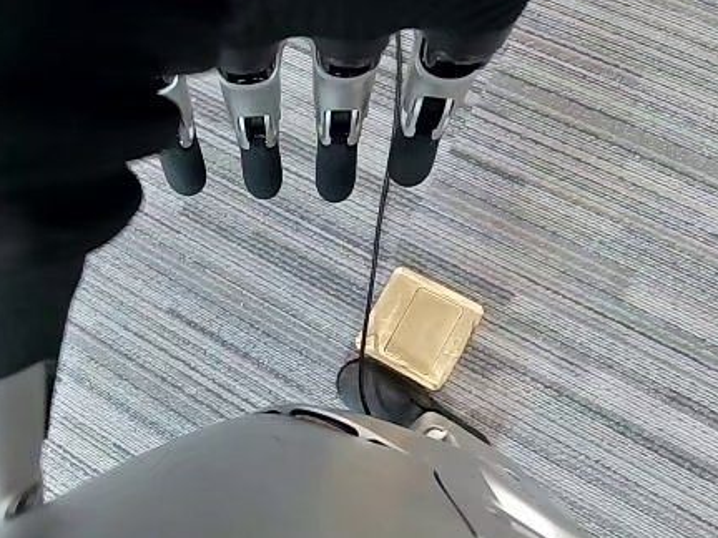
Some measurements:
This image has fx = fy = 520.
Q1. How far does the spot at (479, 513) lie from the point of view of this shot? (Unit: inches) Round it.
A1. I'd say 9in.

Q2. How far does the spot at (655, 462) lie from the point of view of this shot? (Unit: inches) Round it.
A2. I'd say 21in.

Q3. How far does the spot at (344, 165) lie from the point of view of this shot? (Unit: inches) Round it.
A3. I'd say 7in.

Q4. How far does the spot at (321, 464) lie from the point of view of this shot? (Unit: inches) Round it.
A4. I'd say 5in.

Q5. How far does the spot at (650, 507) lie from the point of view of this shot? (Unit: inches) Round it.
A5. I'd say 21in.

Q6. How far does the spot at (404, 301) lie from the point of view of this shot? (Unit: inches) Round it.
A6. I'd say 22in.

